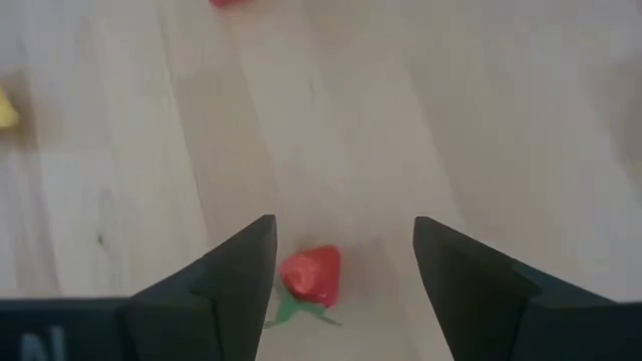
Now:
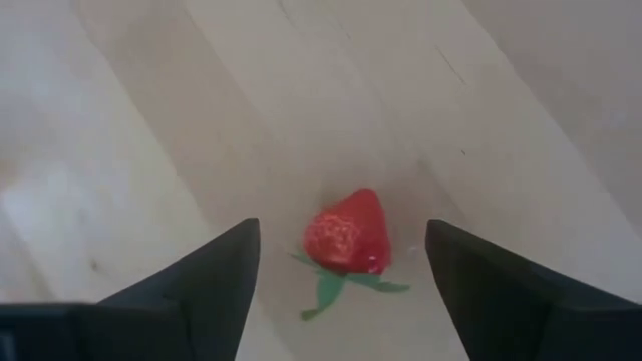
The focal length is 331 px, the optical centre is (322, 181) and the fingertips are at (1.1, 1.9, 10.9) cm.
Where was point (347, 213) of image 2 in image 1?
[316, 259]
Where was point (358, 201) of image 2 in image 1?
[325, 252]
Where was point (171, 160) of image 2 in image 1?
[193, 176]
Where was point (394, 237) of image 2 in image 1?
[342, 286]
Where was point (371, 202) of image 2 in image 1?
[334, 256]
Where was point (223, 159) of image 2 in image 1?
[234, 189]
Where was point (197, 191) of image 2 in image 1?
[206, 205]
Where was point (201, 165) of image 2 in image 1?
[216, 188]
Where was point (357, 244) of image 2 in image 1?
[316, 283]
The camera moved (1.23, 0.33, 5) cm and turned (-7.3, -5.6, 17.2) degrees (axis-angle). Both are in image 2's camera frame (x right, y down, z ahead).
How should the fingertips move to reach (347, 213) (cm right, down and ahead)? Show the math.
Match in image 1: (316, 259)
Lens distortion: small
With the camera's turn undone = (316, 259) rotated by (7.3, 5.6, -17.2) degrees = (365, 210)
Parallax in x = 365 − 347 = 18 px
Pixels from centre = 365 − 322 = 43 px
Depth = (focal length × move right − pixels from centre × move ahead) / parallax = (331 × 1.23 − 43 × 5) / 18 = (407.13 − 215) / 18 = 192.13 / 18 = 10.7 cm
Right of the camera = (x − centre x) × depth / focal length = (347 − 322) × 10.7 / 331 = 0.8 cm
Down from the camera = (y − centre y) × depth / focal length = (213 − 181) × 10.7 / 331 = 1.0 cm
Offset = (right, down, depth) − fingertips = (0.8, 1.0, 10.7) − (1.1, 1.9, 10.9) = (-0.3, -0.9, -0.2) cm
Would the fingertips close on that exact spot? yes
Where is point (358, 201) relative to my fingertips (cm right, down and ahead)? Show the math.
Match in image 1: (325, 252)
Lens distortion: small
With the camera's turn undone = (325, 252) rotated by (7.3, 5.6, -17.2) degrees = (371, 201)
Parallax in x = 371 − 358 = 13 px
Pixels from centre = 371 − 322 = 49 px
Depth = (focal length × move right − pixels from centre × move ahead) / parallax = (331 × 1.23 − 49 × 5) / 13 = (407.13 − 245) / 13 = 162.13 / 13 = 12.5 cm
Right of the camera = (x − centre x) × depth / focal length = (358 − 322) × 12.5 / 331 = 1.4 cm
Down from the camera = (y − centre y) × depth / focal length = (201 − 181) × 12.5 / 331 = 0.8 cm
Offset = (right, down, depth) − fingertips = (1.4, 0.8, 12.5) − (1.1, 1.9, 10.9) = (0.3, -1.1, 1.6) cm
Would the fingertips close on that exact spot? no
